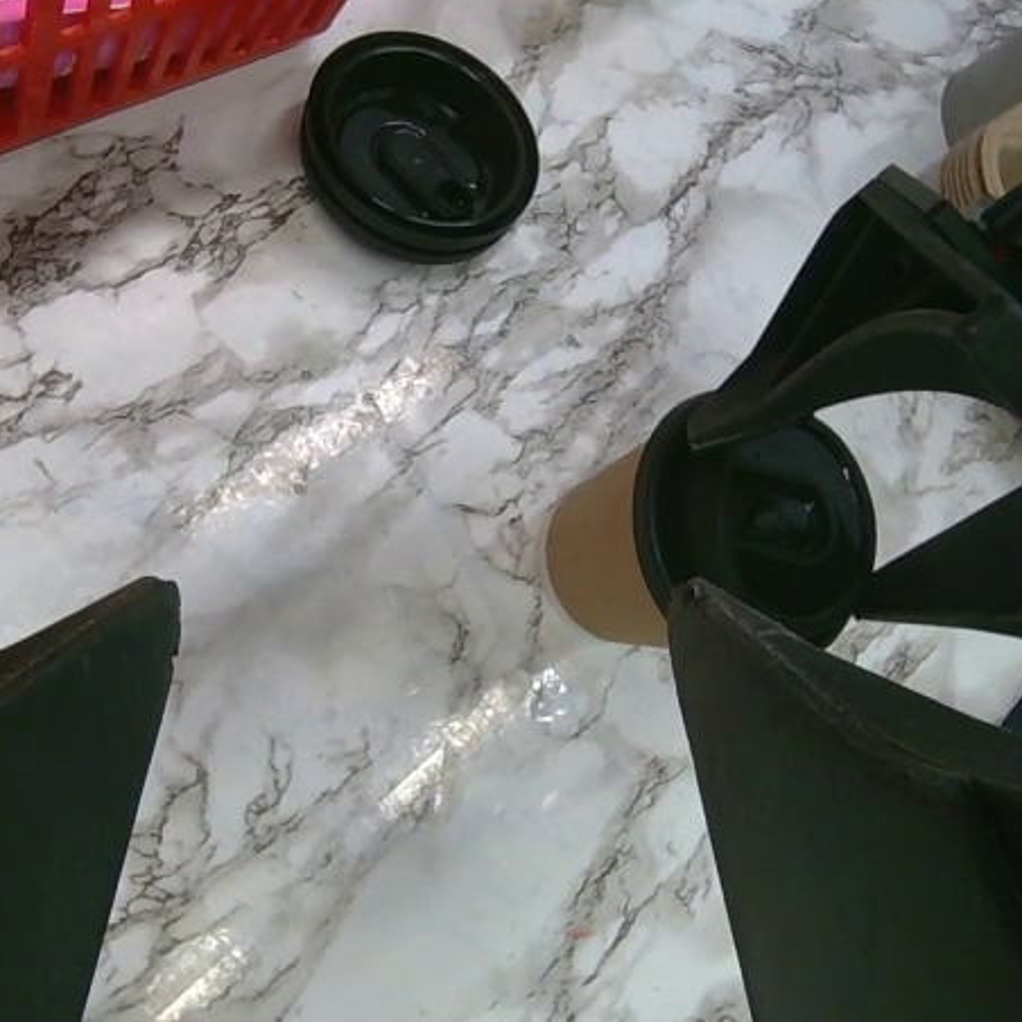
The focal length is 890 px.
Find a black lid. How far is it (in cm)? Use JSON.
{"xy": [419, 145], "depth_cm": 34.6}
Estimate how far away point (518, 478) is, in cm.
35.2
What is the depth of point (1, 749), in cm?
9.3
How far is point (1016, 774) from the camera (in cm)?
6.9
